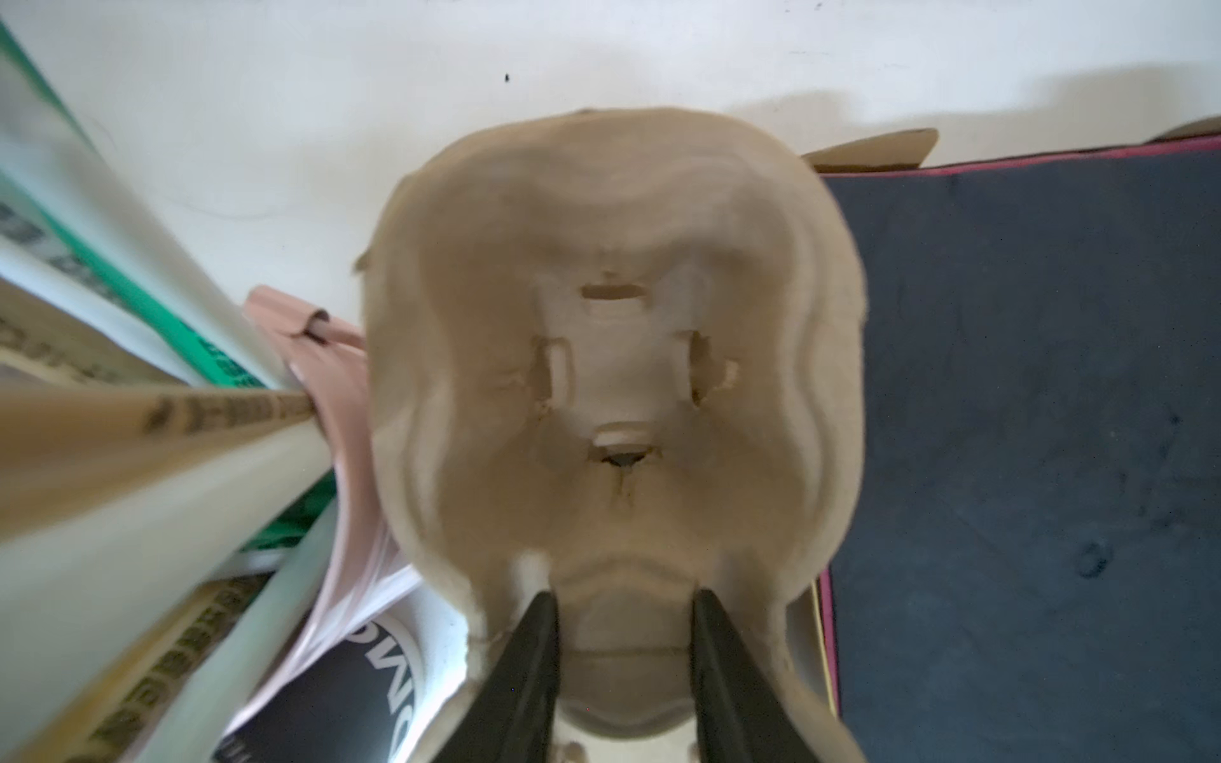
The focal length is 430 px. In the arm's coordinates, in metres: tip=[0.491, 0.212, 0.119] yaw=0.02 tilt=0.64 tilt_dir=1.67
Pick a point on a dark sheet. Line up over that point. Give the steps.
Dark sheet: pixel (1027, 563)
Where the gripper would land: (618, 620)
Error right in the image ~ 0.131 m
Error up in the image ~ 0.003 m
Image right, in the arm's axes = (cos(yaw), sin(yaw)) = (cos(0.02), sin(0.02)) = (1.000, 0.020)
Image up, in the arm's axes = (-sin(yaw), cos(yaw)) = (-0.020, 1.000)
Move = error right * image right + error up * image up = 0.131 * (1.000, 0.020) + 0.003 * (-0.020, 1.000) = (0.131, 0.006) m
New position = tip + move = (0.491, 0.212) + (0.131, 0.006) = (0.622, 0.218) m
Distance to move = sqrt(0.131**2 + 0.006**2) = 0.131 m
Lined up before the move (within 0.02 m)? 0.131 >= 0.02, so no
